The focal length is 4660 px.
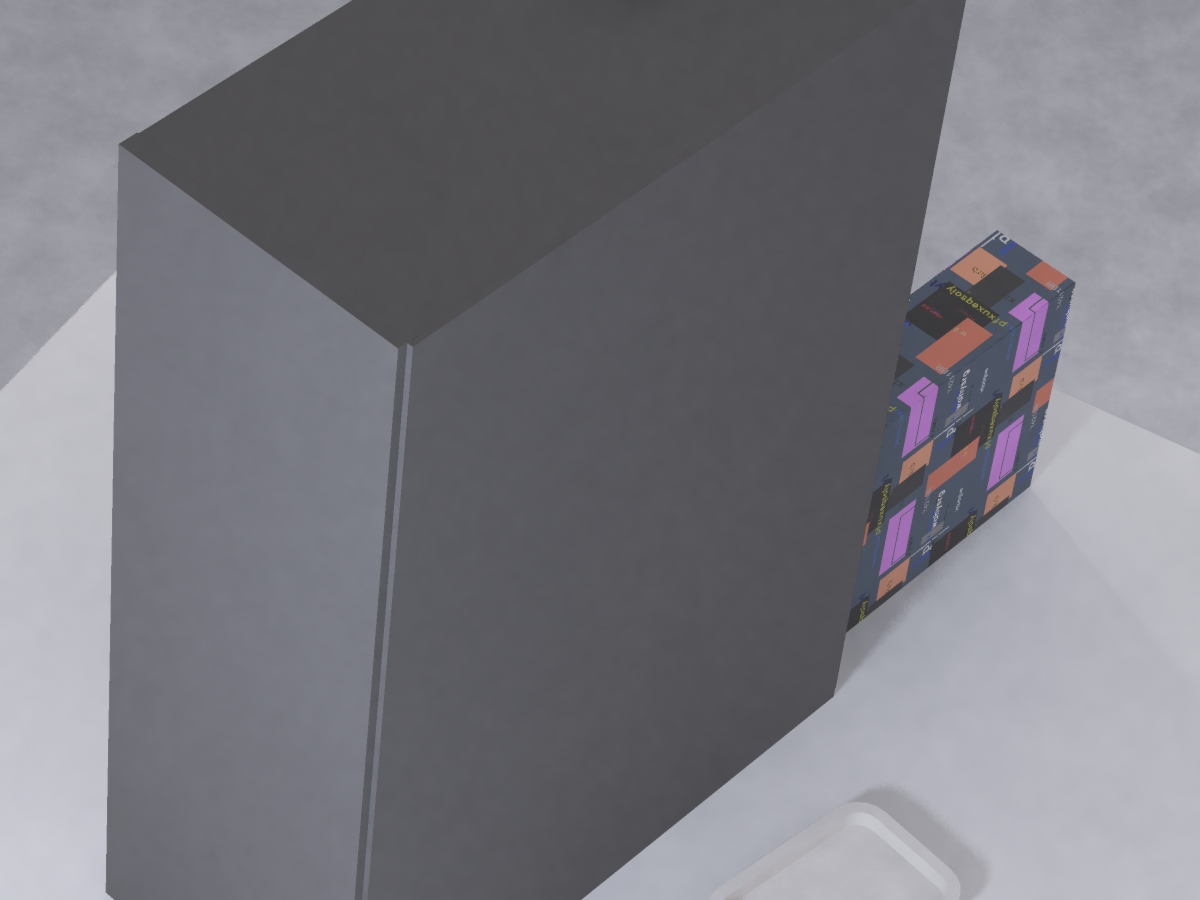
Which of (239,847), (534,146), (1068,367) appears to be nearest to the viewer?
(534,146)

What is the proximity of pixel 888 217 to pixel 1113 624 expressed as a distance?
1.505 ft

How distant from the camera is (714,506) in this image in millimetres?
2433

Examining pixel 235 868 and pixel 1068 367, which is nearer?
pixel 235 868

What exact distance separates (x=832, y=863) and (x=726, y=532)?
0.25m

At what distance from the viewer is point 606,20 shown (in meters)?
2.25

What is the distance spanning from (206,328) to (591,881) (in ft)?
1.73

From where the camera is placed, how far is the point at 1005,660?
8.991ft

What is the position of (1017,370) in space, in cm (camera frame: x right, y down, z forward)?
(24.4, -4.6, 272.1)

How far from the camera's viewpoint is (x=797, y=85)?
2235 millimetres

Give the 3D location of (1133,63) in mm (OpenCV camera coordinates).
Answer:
(470, -341, 4109)

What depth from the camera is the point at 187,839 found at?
2.46 meters

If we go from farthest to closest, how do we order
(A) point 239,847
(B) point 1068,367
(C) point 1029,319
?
(B) point 1068,367, (C) point 1029,319, (A) point 239,847

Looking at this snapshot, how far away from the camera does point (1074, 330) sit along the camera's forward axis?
12.692 feet

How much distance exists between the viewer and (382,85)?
2206 mm

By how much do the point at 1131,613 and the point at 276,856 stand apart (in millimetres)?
618

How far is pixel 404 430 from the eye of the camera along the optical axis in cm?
212.7

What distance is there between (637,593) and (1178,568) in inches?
19.90

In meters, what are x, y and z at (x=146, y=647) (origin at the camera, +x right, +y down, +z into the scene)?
(-0.232, 0.101, 2.389)

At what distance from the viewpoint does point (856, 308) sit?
2431 millimetres

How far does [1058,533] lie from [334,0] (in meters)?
1.43

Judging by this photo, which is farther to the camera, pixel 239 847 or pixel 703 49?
pixel 239 847

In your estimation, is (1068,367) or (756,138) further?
(1068,367)
